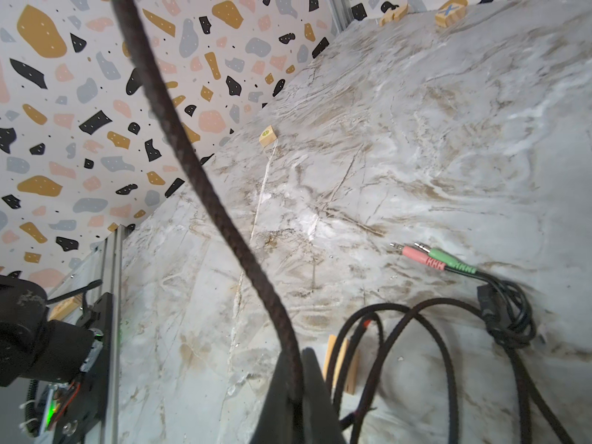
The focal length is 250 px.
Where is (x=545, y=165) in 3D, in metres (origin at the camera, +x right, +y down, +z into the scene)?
(0.204, -0.044, 0.203)

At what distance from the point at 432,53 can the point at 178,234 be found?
1.584 ft

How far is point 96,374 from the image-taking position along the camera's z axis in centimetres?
31.8

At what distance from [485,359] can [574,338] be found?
1.85 inches

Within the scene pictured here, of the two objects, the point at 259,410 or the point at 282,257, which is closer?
the point at 259,410

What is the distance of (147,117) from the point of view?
20.94 inches

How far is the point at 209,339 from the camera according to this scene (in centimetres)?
27.4

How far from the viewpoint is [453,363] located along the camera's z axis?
0.536 ft

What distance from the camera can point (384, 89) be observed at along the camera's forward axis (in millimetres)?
372

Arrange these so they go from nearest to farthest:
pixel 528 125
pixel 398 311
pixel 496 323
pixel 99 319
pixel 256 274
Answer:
1. pixel 256 274
2. pixel 496 323
3. pixel 398 311
4. pixel 528 125
5. pixel 99 319

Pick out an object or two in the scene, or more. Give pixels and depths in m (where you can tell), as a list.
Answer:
- green plug [443,258]: 0.196 m
- wooden block [450,11]
- black cable [216,207]
- pink plug [414,255]: 0.208 m

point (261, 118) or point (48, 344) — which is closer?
point (48, 344)

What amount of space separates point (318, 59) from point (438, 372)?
1.965 ft

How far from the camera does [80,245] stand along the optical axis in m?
0.571

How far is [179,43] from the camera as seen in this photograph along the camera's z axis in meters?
0.506

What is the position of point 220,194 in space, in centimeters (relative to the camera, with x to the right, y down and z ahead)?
(-13.3, -4.6, 44.0)

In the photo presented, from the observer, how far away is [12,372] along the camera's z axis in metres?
0.262

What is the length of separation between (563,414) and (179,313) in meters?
0.346
